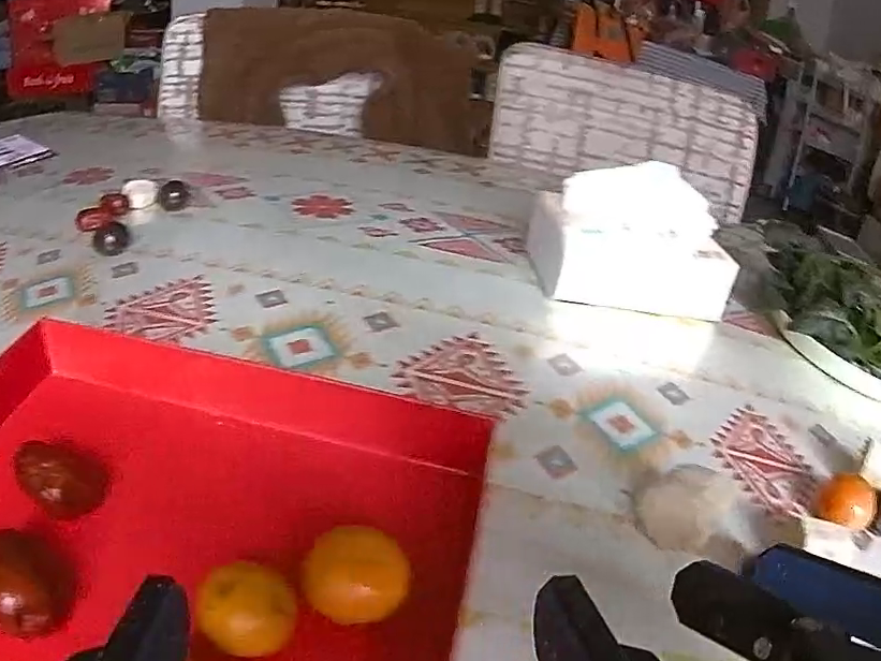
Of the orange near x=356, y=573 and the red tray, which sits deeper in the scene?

The red tray.

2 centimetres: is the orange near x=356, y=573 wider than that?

Yes.

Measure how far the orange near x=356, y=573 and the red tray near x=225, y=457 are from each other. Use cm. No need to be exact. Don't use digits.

Ten centimetres.

